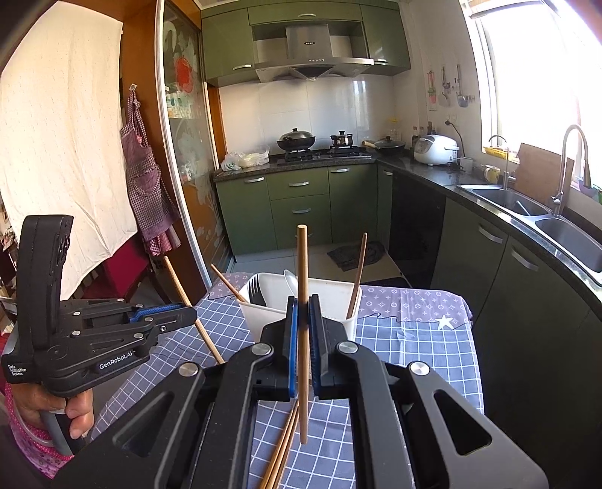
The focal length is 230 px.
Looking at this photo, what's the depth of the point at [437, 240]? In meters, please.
approximately 1.015 m

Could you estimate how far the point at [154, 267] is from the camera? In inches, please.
approximately 57.5 in

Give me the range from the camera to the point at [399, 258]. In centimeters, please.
approximately 153.9 cm

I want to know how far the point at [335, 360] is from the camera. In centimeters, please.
approximately 7.5 cm

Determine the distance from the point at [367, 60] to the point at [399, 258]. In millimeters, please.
approximately 1565 mm

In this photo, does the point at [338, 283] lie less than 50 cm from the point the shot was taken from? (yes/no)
yes

